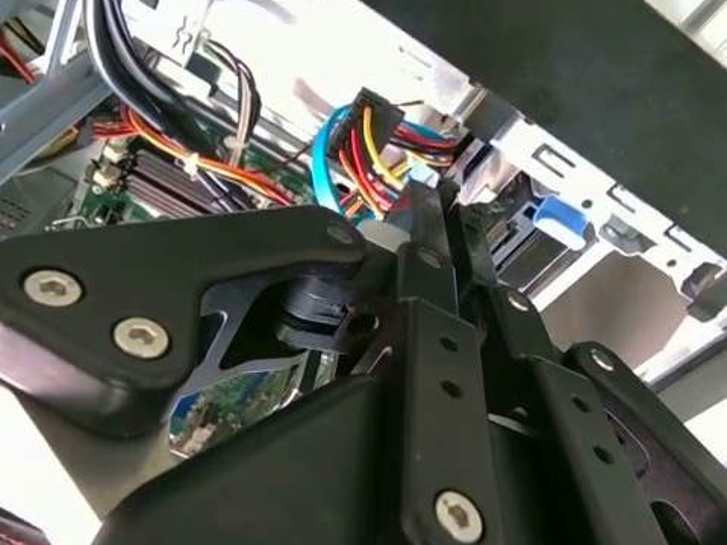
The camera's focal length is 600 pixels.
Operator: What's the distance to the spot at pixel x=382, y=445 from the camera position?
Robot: approximately 3.0 inches
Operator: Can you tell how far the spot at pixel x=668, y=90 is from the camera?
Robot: approximately 5.4 inches
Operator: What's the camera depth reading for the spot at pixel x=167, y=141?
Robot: approximately 9.8 inches
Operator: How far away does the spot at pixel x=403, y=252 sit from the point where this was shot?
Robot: approximately 4.7 inches
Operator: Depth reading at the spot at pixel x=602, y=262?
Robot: approximately 11.6 inches
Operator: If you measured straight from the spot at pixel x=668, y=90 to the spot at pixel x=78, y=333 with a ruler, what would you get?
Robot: approximately 5.3 inches
